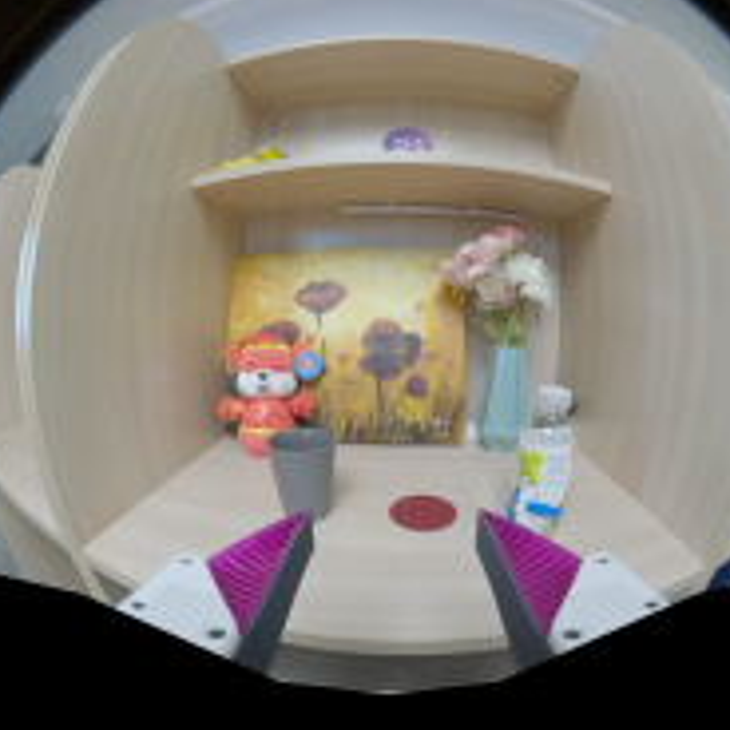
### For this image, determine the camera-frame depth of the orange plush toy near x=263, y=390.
59.3 cm

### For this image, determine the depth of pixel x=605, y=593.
6.3 cm

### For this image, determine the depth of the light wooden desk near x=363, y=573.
30.6 cm

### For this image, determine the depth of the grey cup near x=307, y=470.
38.0 cm

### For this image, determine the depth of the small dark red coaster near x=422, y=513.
41.8 cm

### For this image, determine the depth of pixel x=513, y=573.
9.1 cm

